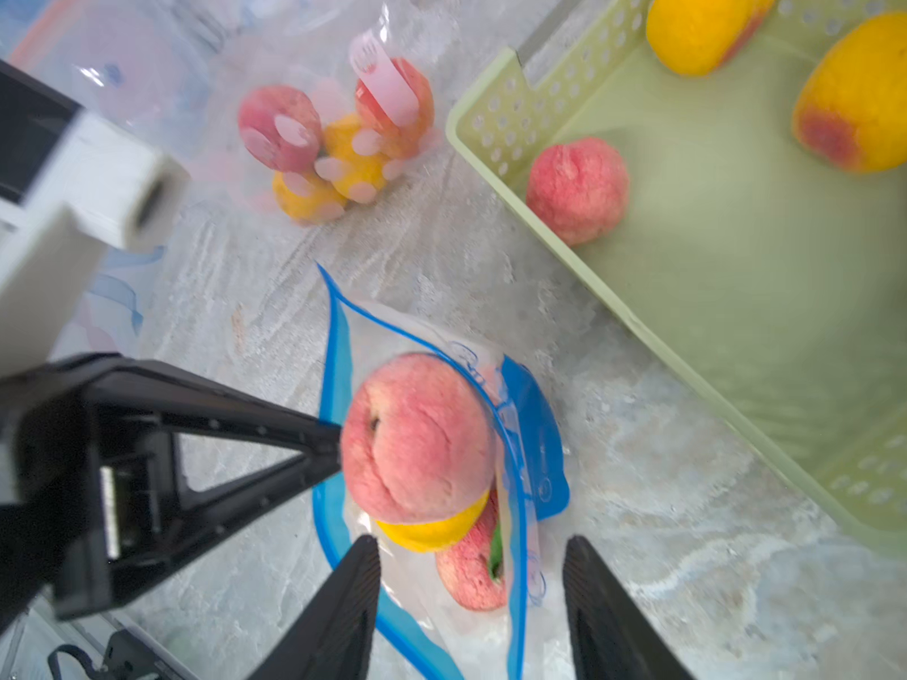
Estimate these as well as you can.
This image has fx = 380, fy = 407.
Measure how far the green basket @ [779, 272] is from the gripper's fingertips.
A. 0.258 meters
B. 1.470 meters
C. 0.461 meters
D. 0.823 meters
A
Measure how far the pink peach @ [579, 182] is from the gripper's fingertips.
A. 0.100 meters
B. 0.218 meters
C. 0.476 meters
B
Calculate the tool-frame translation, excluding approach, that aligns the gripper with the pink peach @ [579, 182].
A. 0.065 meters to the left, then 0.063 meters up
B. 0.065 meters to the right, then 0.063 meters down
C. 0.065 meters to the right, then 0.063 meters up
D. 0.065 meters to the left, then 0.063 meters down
C
